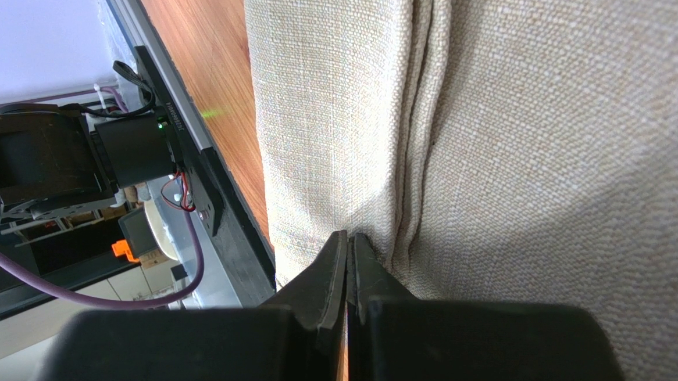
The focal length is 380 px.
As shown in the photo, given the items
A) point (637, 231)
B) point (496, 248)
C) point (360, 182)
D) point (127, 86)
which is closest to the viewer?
point (637, 231)

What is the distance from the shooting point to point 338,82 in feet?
0.400

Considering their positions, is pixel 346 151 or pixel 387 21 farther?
pixel 346 151

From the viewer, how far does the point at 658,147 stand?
60mm

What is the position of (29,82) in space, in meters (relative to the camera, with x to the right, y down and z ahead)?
(-0.477, -0.167, 0.587)

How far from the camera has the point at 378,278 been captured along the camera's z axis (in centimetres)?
9.5

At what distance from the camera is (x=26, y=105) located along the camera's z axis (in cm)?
30.3

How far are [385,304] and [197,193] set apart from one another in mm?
351

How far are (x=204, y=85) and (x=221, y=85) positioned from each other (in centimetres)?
4.0

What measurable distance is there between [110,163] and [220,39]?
184 millimetres

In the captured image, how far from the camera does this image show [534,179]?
0.081 metres

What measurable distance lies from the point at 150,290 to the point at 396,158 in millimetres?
3991

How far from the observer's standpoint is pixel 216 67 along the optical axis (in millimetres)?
234

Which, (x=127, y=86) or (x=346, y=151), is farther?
(x=127, y=86)

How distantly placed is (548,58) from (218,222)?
1.036ft

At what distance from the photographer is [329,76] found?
12.4 centimetres

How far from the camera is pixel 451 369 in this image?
0.098 ft

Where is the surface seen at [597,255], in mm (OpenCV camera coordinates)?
(52, 13, 74)

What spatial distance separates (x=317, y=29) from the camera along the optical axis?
119mm

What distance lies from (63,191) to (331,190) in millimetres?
254

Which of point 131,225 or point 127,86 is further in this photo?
point 131,225

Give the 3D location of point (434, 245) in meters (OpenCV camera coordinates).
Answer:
(0.030, 0.017, 0.116)

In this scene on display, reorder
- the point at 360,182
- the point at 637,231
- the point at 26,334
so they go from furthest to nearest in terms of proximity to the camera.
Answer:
the point at 26,334
the point at 360,182
the point at 637,231
